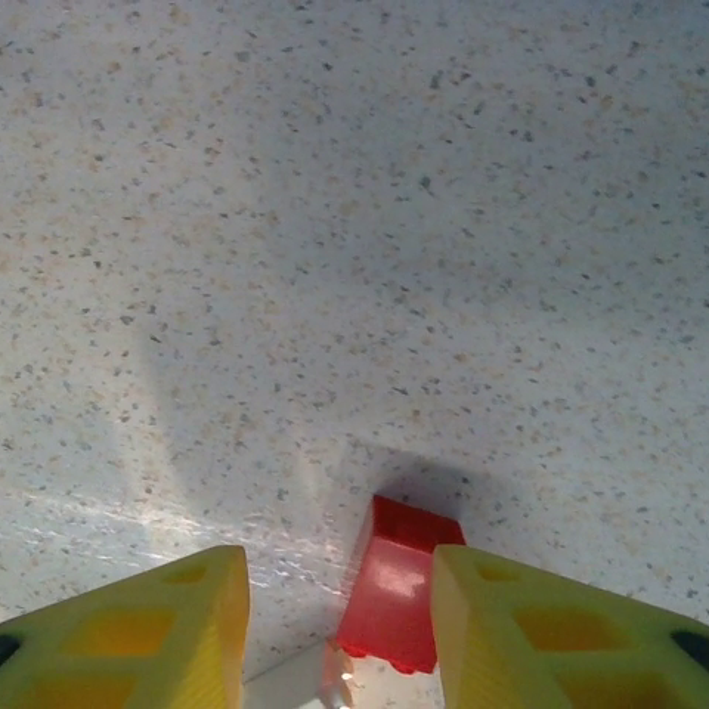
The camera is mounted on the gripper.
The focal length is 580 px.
Question: I need to center on the red brick. Shift left or right?
Answer: right

Question: Which direction along the image's vertical axis must the gripper shift to point at the red brick?
Answer: down

Question: how far away is the red brick from the camera in this shot
Answer: 17.0cm

